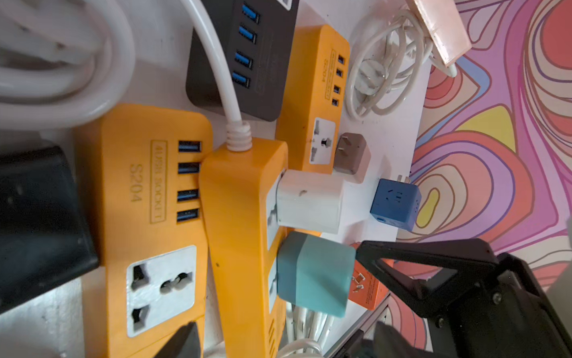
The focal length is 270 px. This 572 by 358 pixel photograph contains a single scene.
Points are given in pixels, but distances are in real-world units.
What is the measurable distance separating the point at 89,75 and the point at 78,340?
0.382 feet

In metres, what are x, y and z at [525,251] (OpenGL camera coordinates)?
(0.478, -0.136, -0.533)

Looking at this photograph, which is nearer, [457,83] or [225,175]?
[225,175]

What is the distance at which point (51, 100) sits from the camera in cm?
9.7

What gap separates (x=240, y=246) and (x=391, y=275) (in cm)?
11.3

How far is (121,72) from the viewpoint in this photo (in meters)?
0.10

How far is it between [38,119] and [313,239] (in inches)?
5.98

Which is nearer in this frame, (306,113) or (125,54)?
(125,54)

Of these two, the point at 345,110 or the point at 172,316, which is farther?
the point at 345,110

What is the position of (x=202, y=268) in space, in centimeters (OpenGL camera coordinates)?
(-4.5, -4.6, -14.5)

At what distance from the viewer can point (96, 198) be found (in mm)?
105

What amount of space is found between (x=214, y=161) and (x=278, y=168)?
0.04m

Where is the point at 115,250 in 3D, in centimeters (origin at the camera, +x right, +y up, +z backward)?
(-7.0, -2.7, -10.9)

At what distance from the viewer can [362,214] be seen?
1.372 ft

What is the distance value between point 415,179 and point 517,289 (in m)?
0.54

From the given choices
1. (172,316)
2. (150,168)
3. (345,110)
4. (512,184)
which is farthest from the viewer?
(512,184)

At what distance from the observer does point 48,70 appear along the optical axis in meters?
0.10

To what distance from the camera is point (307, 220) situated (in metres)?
0.16

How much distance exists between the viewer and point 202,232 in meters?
0.14

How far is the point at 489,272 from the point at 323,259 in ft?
0.34

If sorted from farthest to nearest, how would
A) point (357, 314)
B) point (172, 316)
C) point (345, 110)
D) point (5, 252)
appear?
point (357, 314) > point (345, 110) > point (172, 316) > point (5, 252)

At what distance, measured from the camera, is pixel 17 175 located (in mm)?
85

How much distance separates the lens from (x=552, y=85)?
0.52 meters
